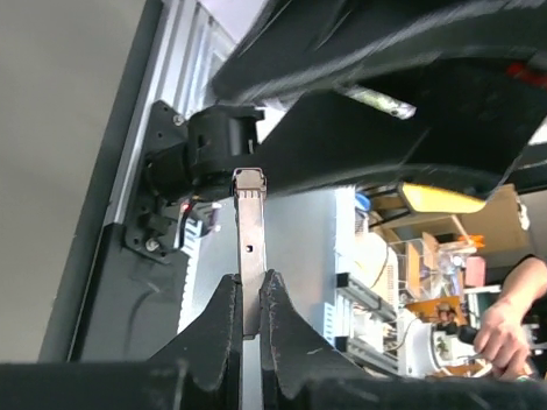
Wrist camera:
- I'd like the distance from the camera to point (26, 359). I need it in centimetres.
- ~36.5 centimetres
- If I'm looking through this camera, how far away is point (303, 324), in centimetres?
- ~9.8 centimetres
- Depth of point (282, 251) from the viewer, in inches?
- ~30.0 inches
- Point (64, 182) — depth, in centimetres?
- ~43.5 centimetres
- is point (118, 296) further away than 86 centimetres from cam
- no
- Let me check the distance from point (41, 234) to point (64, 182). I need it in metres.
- ~0.060 metres
